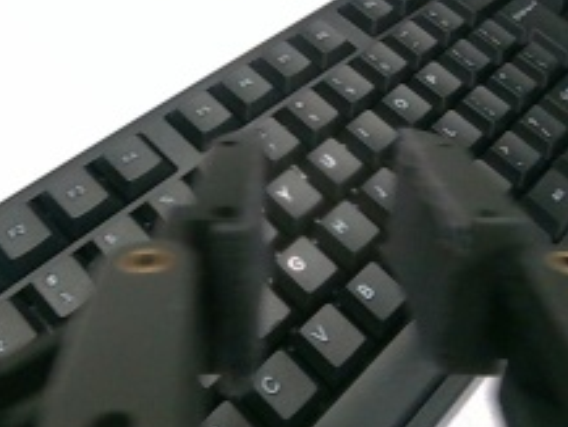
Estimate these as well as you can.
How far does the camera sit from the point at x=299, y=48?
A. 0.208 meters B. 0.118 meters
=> A
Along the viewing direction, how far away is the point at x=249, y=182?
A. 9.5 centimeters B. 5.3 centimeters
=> A
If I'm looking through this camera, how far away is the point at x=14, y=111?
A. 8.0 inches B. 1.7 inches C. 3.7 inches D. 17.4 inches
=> A
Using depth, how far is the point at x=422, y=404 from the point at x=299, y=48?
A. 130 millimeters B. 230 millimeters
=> A
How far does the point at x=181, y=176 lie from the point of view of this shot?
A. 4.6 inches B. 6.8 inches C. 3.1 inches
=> B
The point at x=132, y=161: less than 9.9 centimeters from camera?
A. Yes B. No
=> B
